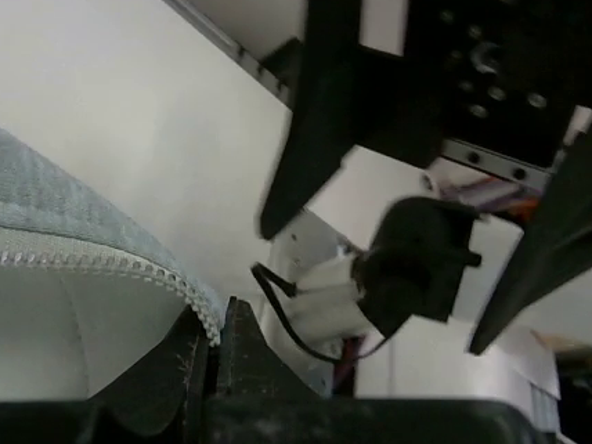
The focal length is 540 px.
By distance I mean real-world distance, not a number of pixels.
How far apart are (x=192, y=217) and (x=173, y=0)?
0.809ft

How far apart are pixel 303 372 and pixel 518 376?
17.70 inches

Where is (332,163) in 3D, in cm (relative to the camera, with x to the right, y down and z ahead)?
(1.6, -2.7, 25.4)

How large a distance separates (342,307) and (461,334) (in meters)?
0.326

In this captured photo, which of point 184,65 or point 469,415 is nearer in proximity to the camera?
point 469,415

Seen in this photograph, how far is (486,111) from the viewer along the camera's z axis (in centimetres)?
23.3

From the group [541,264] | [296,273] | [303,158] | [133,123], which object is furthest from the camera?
[296,273]

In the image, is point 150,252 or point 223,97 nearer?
point 150,252

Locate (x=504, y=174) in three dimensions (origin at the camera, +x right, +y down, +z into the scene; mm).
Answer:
(89, -20, 243)

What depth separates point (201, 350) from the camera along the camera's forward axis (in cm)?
10.3

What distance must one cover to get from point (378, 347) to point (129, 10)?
37.9cm

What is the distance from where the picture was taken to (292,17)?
59.2 centimetres

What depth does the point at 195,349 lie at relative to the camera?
0.103 m

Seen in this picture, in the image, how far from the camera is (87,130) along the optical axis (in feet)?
1.286

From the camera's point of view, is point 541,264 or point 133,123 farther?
point 133,123

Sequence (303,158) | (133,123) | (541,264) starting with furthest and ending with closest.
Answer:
(133,123), (303,158), (541,264)

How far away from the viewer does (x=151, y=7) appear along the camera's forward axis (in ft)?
1.616

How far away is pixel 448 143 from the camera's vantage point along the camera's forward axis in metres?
0.250

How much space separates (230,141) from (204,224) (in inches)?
3.87

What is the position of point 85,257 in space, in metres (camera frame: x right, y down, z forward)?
(-0.040, 0.007, 0.100)

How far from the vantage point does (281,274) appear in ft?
1.582

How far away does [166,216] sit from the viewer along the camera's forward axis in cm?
42.0

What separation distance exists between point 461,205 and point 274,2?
313mm
